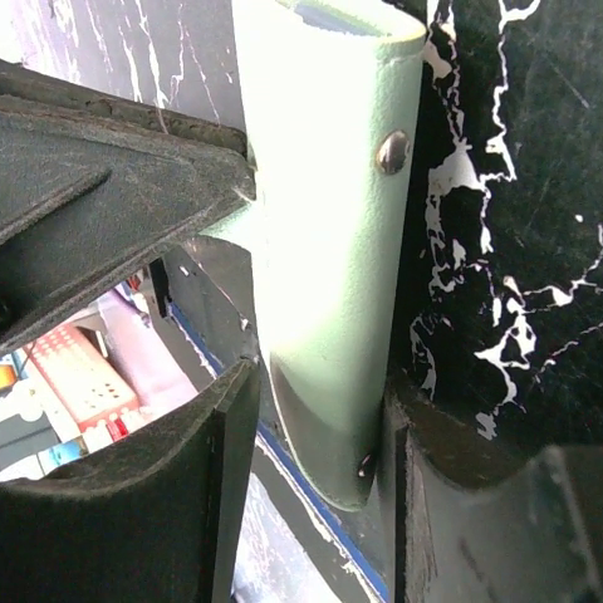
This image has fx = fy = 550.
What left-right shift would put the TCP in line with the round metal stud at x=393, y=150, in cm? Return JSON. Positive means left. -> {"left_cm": -1.7}
